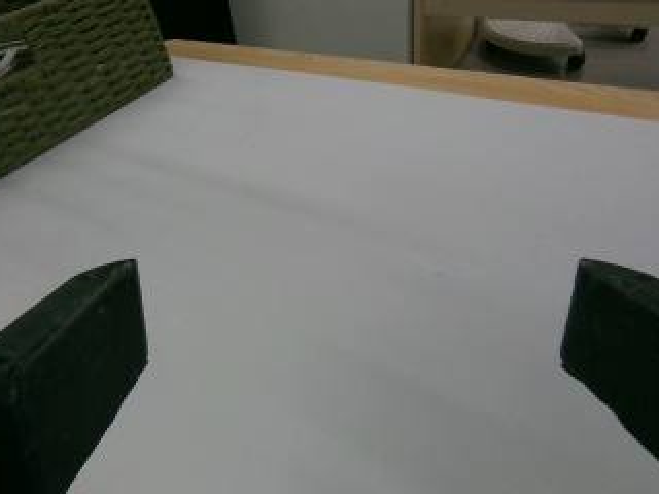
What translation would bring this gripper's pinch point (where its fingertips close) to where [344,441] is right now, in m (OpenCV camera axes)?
(0.002, 0.082, 0.090)

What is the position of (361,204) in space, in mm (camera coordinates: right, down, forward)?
(23, -30, 323)

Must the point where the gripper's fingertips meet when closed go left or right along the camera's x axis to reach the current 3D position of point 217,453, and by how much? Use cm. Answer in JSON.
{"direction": "left", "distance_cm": 5.6}

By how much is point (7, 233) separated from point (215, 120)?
210 millimetres

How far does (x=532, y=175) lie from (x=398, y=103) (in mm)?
153

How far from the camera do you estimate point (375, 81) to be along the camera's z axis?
495 millimetres

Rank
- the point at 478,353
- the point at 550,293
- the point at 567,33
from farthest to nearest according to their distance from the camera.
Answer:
the point at 567,33 > the point at 550,293 > the point at 478,353

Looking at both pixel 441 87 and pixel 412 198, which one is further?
pixel 441 87

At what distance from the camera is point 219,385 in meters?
0.23

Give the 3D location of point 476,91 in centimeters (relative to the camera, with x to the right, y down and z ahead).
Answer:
(14.6, -15.5, 45.1)

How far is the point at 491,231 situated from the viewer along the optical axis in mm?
289

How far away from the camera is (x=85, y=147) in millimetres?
440

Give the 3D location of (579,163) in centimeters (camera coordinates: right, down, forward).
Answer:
(18.0, -6.0, 32.8)

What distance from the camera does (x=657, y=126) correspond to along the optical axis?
350 mm

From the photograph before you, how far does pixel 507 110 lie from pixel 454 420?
29.0cm

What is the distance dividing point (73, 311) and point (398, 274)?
22.0 cm

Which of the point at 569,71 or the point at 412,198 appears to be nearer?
the point at 412,198

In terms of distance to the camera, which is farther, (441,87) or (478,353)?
(441,87)

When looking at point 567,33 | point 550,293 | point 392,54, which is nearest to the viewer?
point 550,293

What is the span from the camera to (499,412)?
0.671 feet

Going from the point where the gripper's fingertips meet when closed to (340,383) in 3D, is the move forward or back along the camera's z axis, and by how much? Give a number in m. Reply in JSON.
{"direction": "forward", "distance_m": 0.112}

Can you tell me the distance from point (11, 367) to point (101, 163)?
40.9 cm

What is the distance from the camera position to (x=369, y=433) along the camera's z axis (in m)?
0.20

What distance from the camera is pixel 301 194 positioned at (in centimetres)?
34.1

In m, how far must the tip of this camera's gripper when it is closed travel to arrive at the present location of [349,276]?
0.16

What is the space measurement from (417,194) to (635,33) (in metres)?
2.01

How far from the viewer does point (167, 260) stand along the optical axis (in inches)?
11.99
